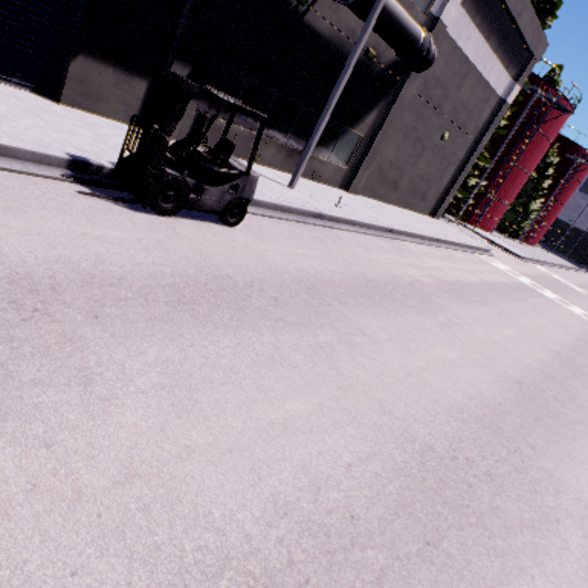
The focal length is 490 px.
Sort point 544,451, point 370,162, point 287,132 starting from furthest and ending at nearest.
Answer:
1. point 370,162
2. point 287,132
3. point 544,451

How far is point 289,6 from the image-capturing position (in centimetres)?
1464

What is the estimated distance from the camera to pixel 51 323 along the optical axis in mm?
4426

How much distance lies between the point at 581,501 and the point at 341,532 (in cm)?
420

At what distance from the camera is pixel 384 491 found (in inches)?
181

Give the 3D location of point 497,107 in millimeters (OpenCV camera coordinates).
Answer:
(11533, -10589, 29138)

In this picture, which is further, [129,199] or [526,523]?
[129,199]

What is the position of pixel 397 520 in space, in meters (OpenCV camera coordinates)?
(0.91, 2.01, 4.31)

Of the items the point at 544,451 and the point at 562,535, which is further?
the point at 544,451

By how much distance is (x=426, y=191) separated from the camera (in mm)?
28854

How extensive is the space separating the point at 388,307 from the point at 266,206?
4423 millimetres

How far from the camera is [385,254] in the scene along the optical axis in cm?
1508

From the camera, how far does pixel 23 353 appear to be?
12.8ft

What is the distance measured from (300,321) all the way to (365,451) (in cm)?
263

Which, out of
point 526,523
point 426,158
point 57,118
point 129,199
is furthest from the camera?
point 426,158

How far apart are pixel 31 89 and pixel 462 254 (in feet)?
63.5

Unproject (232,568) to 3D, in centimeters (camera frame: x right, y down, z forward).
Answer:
(-40, 179, 309)

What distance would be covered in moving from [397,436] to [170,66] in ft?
36.7

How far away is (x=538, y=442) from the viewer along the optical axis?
7475 millimetres

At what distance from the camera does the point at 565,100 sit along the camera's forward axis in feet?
140

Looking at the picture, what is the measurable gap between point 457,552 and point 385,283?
795 centimetres

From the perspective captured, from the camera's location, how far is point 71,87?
447 inches
